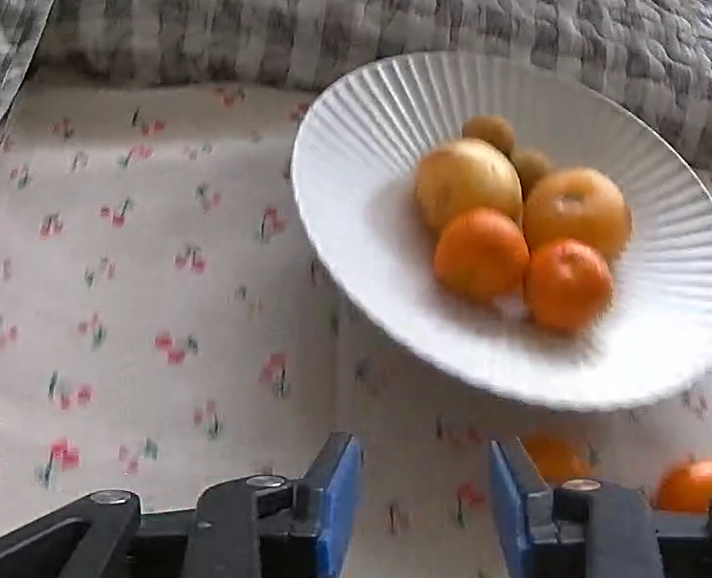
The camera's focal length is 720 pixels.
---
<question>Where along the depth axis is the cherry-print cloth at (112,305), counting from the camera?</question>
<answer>28.3 cm</answer>
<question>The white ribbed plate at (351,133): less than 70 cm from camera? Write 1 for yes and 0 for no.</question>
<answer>1</answer>
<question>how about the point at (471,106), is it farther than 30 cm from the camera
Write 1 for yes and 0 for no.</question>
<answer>1</answer>
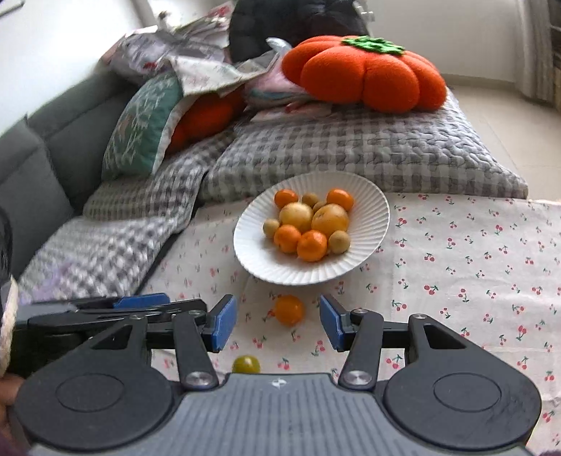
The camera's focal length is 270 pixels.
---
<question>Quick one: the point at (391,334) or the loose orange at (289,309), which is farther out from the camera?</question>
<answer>the loose orange at (289,309)</answer>
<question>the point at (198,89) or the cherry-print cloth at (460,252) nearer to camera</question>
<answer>the cherry-print cloth at (460,252)</answer>
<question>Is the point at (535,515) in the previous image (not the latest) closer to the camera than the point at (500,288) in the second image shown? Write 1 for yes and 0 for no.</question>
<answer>1</answer>
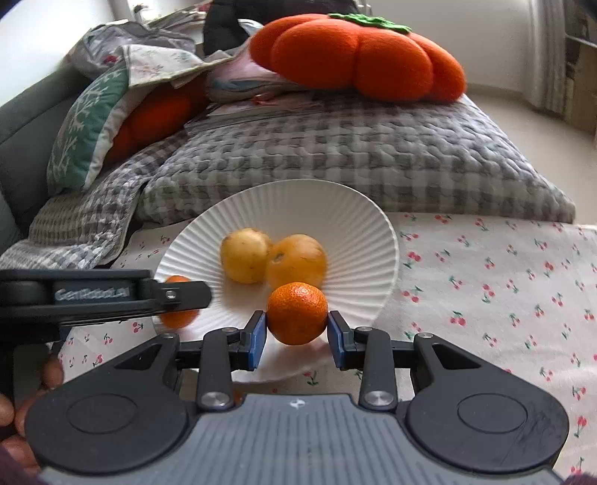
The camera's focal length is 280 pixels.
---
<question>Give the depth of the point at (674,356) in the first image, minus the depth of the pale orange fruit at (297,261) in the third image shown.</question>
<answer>6.8 cm</answer>
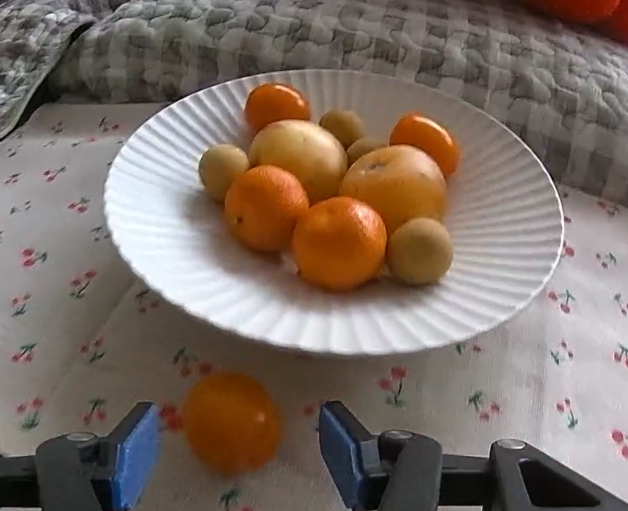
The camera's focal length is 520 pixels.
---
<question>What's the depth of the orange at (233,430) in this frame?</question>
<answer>16.0 cm</answer>
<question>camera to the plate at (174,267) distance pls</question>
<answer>19.3 cm</answer>
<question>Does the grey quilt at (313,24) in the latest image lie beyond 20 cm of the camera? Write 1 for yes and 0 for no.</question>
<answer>1</answer>
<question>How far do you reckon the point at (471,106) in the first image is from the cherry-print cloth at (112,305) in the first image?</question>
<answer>20.5 cm</answer>
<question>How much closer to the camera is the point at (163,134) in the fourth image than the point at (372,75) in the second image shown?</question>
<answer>14.4 cm</answer>
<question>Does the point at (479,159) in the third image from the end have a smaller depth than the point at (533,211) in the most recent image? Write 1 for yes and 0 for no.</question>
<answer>0</answer>
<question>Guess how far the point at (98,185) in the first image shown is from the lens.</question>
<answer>31.6 cm</answer>
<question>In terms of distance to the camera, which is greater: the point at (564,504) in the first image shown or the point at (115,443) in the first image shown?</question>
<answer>the point at (115,443) in the first image shown</answer>
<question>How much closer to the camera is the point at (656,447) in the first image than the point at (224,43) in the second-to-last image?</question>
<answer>48.6 cm</answer>
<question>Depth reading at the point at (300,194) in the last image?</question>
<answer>21.7 cm</answer>
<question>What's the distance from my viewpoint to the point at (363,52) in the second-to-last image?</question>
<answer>28.0 cm</answer>
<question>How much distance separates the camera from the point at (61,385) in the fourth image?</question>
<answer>18.9 cm</answer>
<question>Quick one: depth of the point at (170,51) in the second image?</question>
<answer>87.7 cm</answer>
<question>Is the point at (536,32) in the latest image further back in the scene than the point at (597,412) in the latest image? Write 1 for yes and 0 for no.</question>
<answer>1</answer>
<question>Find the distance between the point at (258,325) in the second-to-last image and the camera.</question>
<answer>11.6 cm</answer>
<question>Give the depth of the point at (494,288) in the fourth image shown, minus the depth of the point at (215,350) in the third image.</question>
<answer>11.3 cm</answer>
